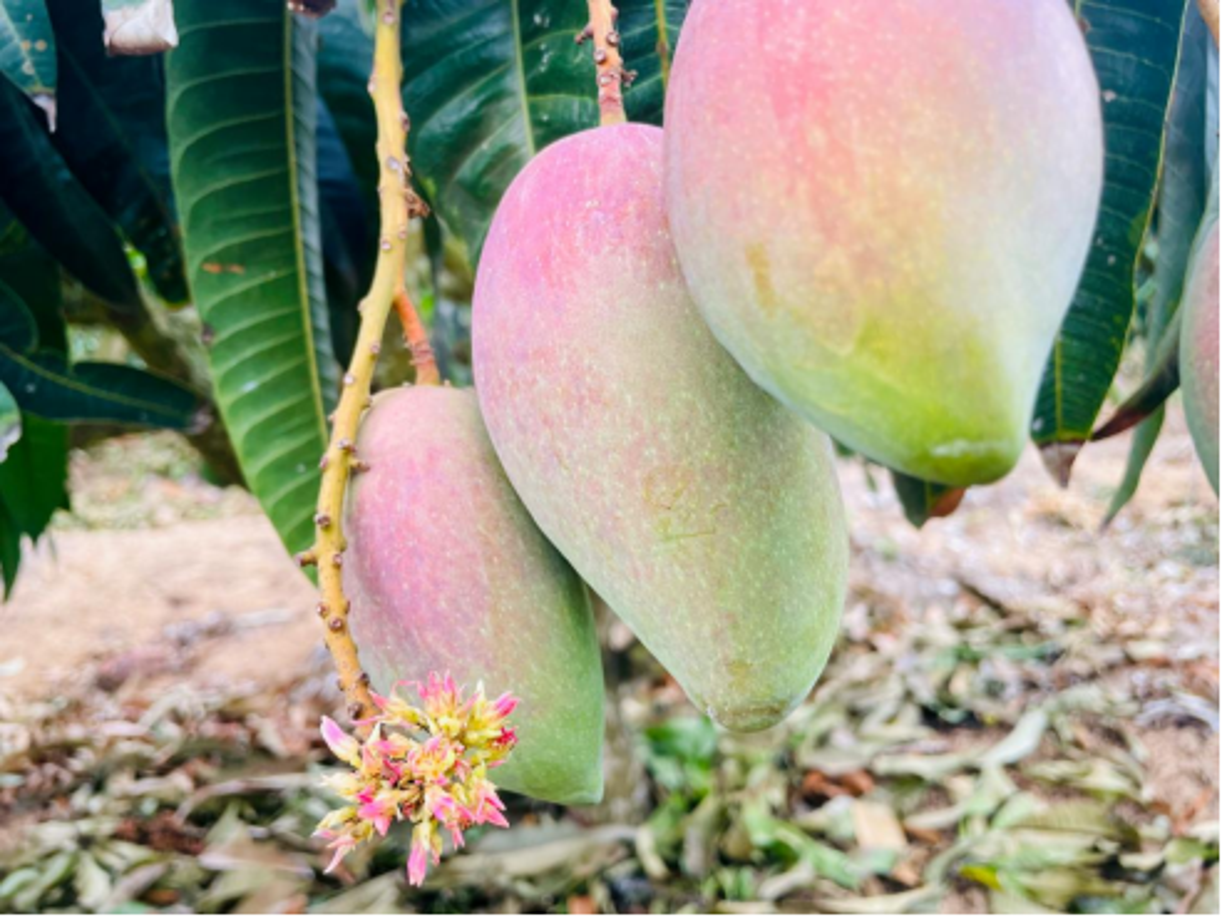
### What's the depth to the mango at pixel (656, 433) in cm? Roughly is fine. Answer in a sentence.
The depth of the mango at pixel (656, 433) is 38 centimeters.

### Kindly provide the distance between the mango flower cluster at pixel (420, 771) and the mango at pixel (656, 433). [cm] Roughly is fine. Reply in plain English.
Straight-line distance, the mango flower cluster at pixel (420, 771) to the mango at pixel (656, 433): 9 centimeters.

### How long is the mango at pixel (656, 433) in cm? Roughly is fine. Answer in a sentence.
A ruler laid along the mango at pixel (656, 433) would read about 13 centimeters.

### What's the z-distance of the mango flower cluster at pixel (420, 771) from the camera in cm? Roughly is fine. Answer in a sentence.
The distance between the lens and the mango flower cluster at pixel (420, 771) is 36 centimeters.

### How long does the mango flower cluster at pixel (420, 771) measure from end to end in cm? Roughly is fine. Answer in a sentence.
End to end, the mango flower cluster at pixel (420, 771) spans about 5 centimeters.

